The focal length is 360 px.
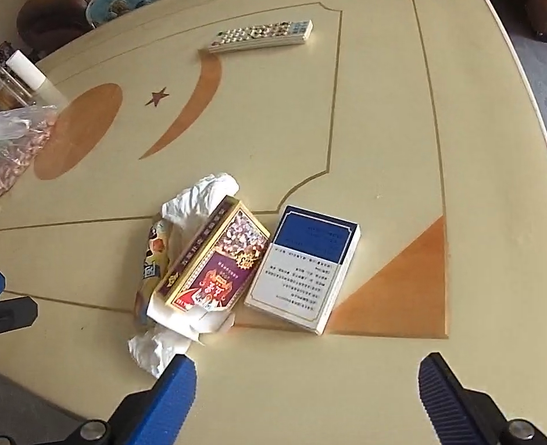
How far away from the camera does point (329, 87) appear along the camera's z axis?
36.4 centimetres

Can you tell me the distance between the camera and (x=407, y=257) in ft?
0.85

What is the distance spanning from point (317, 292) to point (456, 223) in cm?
12.5

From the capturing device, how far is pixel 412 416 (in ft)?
0.68

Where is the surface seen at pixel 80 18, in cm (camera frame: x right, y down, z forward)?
(-79.3, -84.7, 112.5)

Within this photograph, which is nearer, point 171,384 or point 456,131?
point 171,384

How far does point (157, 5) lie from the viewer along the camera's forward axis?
2.135 ft

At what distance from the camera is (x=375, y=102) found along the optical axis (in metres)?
0.34

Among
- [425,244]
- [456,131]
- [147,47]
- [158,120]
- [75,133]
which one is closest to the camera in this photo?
[425,244]

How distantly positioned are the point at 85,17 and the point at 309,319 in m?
1.49

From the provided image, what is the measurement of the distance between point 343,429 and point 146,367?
0.17 metres

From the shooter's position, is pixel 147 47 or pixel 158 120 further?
pixel 147 47

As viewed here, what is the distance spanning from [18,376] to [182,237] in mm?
314

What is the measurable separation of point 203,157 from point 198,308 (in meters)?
0.18

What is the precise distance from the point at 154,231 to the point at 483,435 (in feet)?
0.96

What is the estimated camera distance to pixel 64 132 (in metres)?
0.53

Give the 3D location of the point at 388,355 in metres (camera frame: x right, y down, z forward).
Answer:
(0.081, 0.094, 0.231)

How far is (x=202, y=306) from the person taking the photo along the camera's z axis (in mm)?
254

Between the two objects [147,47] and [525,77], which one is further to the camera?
[147,47]

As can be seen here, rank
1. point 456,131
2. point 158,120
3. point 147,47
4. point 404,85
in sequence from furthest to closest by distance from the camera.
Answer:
point 147,47
point 158,120
point 404,85
point 456,131

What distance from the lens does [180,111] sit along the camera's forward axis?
42.5 centimetres

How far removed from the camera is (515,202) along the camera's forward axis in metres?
0.25

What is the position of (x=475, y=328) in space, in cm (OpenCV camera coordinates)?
(14.4, 7.3, 21.8)
